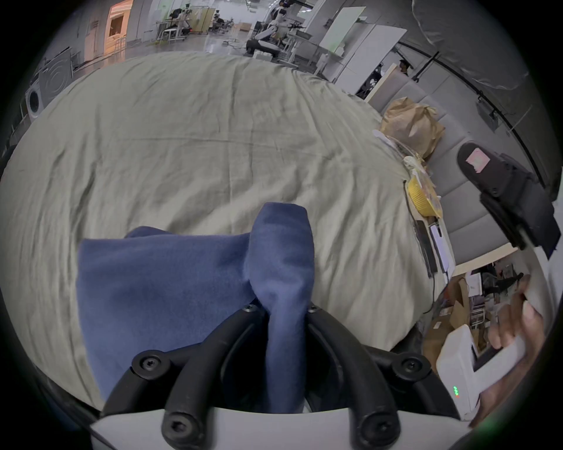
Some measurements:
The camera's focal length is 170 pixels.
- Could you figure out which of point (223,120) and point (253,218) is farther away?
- Point (223,120).
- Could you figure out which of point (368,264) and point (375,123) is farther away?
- Point (375,123).
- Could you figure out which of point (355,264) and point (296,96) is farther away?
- Point (296,96).
